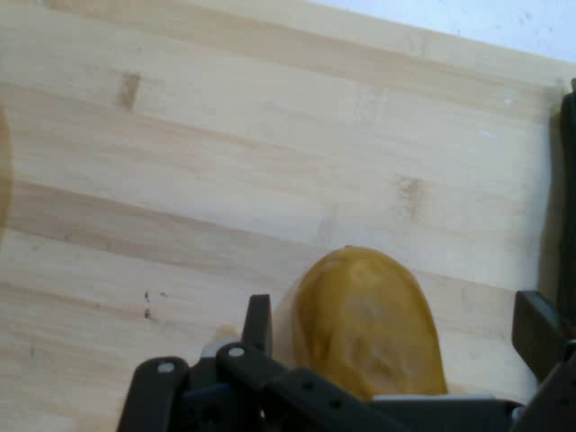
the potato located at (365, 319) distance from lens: 0.198 meters.
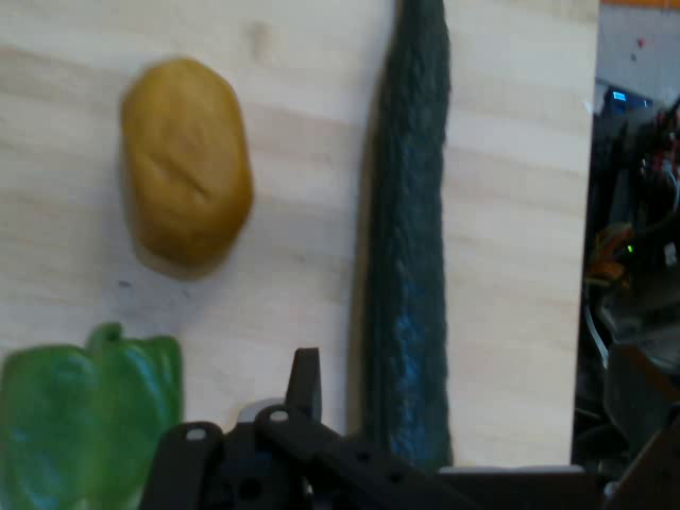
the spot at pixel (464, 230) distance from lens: 0.329 meters.
